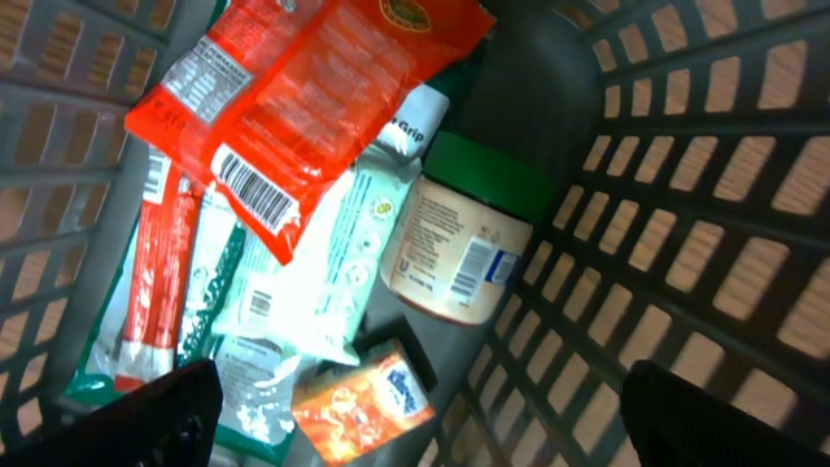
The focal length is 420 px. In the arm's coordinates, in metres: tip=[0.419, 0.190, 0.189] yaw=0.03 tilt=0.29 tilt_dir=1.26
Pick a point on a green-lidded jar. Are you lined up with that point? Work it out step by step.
Green-lidded jar: pixel (480, 196)
Going straight down, the gripper lands at: (393, 259)
Error right in the picture ≈ 0.038 m
Error up in the picture ≈ 0.033 m
Picture right, in the arm's axes = (cos(yaw), sin(yaw)) = (cos(0.03), sin(0.03)) = (1.000, 0.030)
Picture up, in the arm's axes = (-sin(yaw), cos(yaw)) = (-0.030, 1.000)
Move = error right × picture right + error up × picture up = 0.038 × (1.000, 0.030) + 0.033 × (-0.030, 1.000) = (0.037, 0.034) m
Target = tip + move = (0.419, 0.190) + (0.037, 0.034) = (0.456, 0.224) m
Length of the move = √(0.037² + 0.034²) = 0.050 m
Lined up (within 0.02 m)? 0.050 ≥ 0.02, so no
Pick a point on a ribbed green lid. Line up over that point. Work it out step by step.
Ribbed green lid: pixel (468, 166)
Going straight down, the gripper lands at: (393, 259)
Error right in the picture ≈ 0.033 m
Error up in the picture ≈ 0.046 m
Picture right, in the arm's axes = (cos(yaw), sin(yaw)) = (cos(0.03), sin(0.03)) = (1.000, 0.030)
Picture up, in the arm's axes = (-sin(yaw), cos(yaw)) = (-0.030, 1.000)
Move = error right × picture right + error up × picture up = 0.033 × (1.000, 0.030) + 0.046 × (-0.030, 1.000) = (0.032, 0.047) m
Target = tip + move = (0.419, 0.190) + (0.032, 0.047) = (0.451, 0.237) m
Length of the move = √(0.032² + 0.047²) = 0.057 m
Already lined up (within 0.02 m)? 0.057 ≥ 0.02, so no
